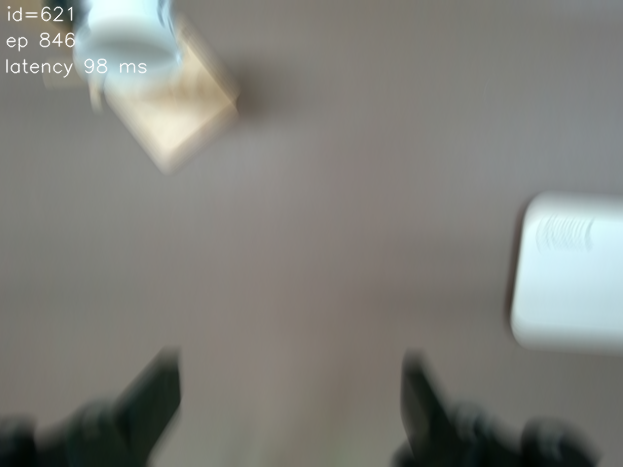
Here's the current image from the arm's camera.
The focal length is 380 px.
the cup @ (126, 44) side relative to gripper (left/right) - left
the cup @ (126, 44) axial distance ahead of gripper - 18.9 cm
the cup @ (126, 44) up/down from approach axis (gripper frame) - 21.9 cm up
